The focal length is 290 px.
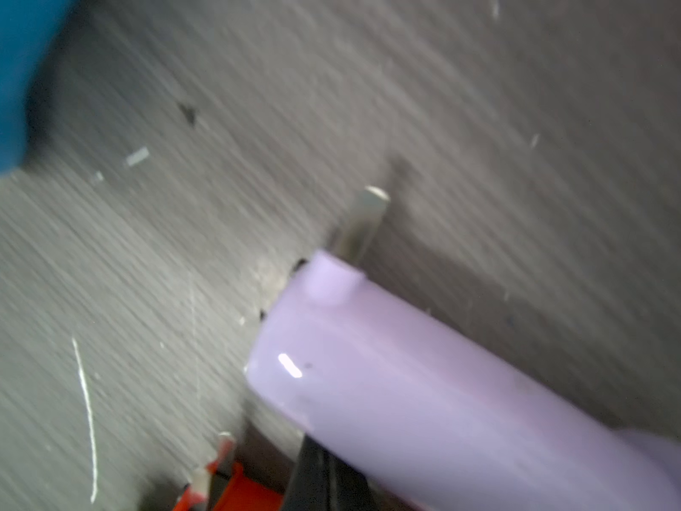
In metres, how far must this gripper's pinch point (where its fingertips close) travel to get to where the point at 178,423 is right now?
0.063

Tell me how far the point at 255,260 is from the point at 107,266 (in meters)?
0.056

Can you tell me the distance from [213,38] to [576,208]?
0.104 meters

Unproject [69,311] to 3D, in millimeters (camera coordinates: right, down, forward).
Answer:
(-103, 20, 107)

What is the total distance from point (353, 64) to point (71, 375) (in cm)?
15.1

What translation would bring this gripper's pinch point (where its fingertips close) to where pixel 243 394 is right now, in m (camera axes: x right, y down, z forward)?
(-0.033, -0.006, 0.006)

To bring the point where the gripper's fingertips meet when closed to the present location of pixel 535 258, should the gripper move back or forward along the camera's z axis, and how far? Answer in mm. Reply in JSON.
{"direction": "back", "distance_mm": 19}

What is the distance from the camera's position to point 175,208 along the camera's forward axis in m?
0.090

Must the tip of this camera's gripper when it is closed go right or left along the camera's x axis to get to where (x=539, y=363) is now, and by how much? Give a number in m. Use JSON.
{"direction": "right", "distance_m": 0.057}

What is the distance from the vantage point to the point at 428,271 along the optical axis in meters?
0.081

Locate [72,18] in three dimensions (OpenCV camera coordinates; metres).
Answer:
(-0.079, -0.065, 0.083)

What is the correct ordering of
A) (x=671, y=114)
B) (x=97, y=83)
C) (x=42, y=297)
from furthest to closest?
1. (x=42, y=297)
2. (x=97, y=83)
3. (x=671, y=114)

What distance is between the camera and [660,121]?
6.6cm

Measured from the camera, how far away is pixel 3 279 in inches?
4.30

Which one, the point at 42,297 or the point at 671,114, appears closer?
the point at 671,114

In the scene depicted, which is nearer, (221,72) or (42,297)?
(221,72)

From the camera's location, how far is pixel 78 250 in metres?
0.100

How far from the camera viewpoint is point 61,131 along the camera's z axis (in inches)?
3.59

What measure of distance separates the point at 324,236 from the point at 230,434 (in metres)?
0.079

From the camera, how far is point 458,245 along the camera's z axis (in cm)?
7.9

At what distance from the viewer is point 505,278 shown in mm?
78

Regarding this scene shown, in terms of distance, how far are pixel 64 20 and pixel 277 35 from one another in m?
0.065

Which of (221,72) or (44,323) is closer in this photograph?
(221,72)

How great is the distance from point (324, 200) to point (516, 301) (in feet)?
0.194

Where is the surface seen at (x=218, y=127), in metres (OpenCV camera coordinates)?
(-0.036, -0.035, 0.083)

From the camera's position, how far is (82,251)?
0.100 meters

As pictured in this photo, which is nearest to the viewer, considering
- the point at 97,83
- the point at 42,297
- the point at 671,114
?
the point at 671,114
